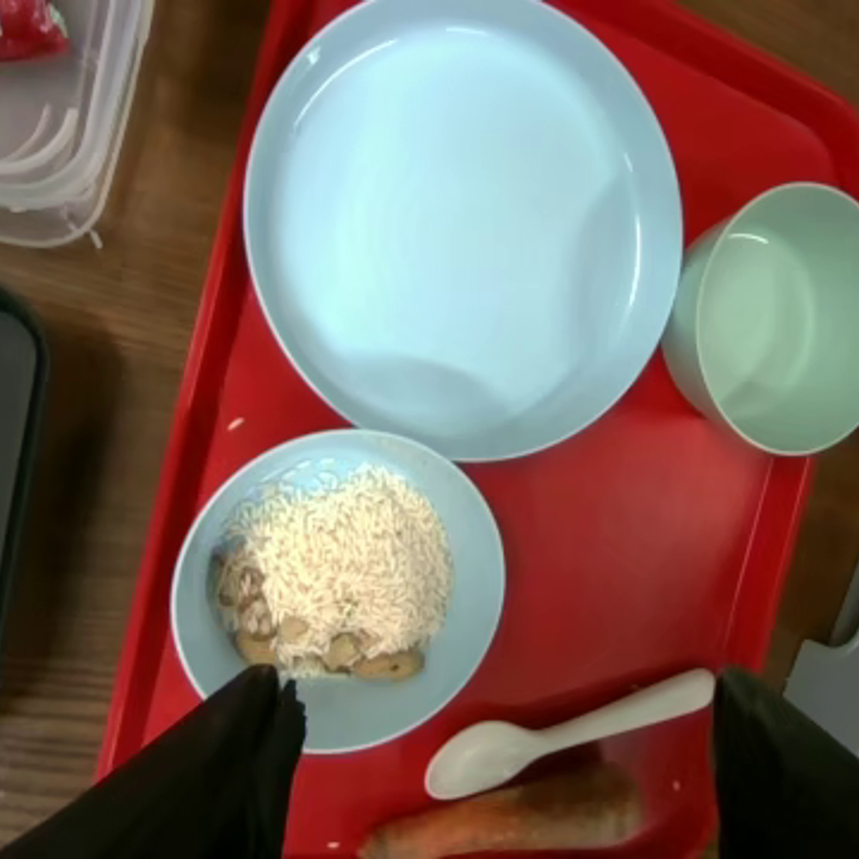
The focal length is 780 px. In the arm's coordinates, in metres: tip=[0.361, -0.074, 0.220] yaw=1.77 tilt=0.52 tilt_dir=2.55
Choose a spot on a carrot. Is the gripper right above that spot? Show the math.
Carrot: pixel (569, 812)
Spot straight below the gripper: (292, 472)
Gap right in the image: about 0.121 m
Gap up in the image: about -0.165 m
Image right, in the arm's axes = (cos(yaw), sin(yaw)) = (cos(1.77), sin(1.77)) = (-0.198, 0.980)
Image up, in the arm's axes = (-sin(yaw), cos(yaw)) = (-0.980, -0.198)
Move = gap right * image right + gap up * image up = 0.121 * (-0.198, 0.980) + (-0.165) * (-0.980, -0.198) = (0.138, 0.151) m
Target = tip + move = (0.361, -0.074) + (0.138, 0.151) = (0.499, 0.077) m
Length of the move = sqrt(0.138^2 + 0.151^2) = 0.205 m
Lined up (within 0.02 m)? 0.205 >= 0.02, so no
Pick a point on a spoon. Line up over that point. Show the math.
Spoon: pixel (485, 755)
Spot straight below the gripper: (292, 472)
Gap right in the image: about 0.083 m
Gap up in the image: about -0.134 m
Image right, in the arm's axes = (cos(yaw), sin(yaw)) = (cos(1.77), sin(1.77)) = (-0.198, 0.980)
Image up, in the arm's axes = (-sin(yaw), cos(yaw)) = (-0.980, -0.198)
Move = gap right * image right + gap up * image up = 0.083 * (-0.198, 0.980) + (-0.134) * (-0.980, -0.198) = (0.115, 0.108) m
Target = tip + move = (0.361, -0.074) + (0.115, 0.108) = (0.476, 0.034) m
Length of the move = sqrt(0.115^2 + 0.108^2) = 0.158 m
Lined up already (within 0.02 m)? 0.158 >= 0.02, so no
